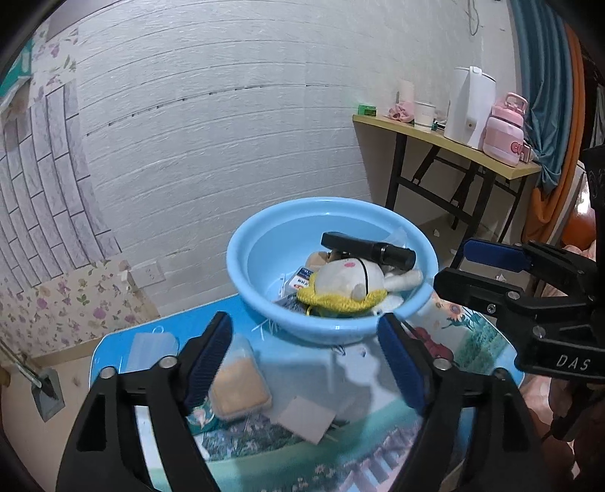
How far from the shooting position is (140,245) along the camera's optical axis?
0.622 metres

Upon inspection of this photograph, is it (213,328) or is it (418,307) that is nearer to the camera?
(213,328)

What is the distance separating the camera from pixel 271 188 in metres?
0.754

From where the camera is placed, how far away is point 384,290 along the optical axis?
0.745 ft

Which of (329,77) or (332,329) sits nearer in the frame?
(332,329)

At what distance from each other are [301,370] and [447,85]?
4.559 feet

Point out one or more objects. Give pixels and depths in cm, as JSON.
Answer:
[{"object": "orange packet", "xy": [238, 385], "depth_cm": 20.8}, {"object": "basin", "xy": [264, 242], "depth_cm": 33.0}]

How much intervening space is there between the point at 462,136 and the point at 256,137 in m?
0.576

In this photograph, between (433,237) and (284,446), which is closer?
(284,446)

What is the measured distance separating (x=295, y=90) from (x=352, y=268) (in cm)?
62.9

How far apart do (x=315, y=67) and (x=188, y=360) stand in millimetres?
798

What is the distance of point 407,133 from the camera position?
0.556 meters

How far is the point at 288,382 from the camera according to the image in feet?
0.747

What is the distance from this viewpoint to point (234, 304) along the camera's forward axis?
319mm

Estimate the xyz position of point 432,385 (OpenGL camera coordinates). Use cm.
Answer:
(4.5, -4.6, -6.2)

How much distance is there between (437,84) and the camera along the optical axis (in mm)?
781

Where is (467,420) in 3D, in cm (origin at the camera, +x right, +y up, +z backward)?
(18.5, -18.9, -16.0)

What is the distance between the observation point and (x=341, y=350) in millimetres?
259
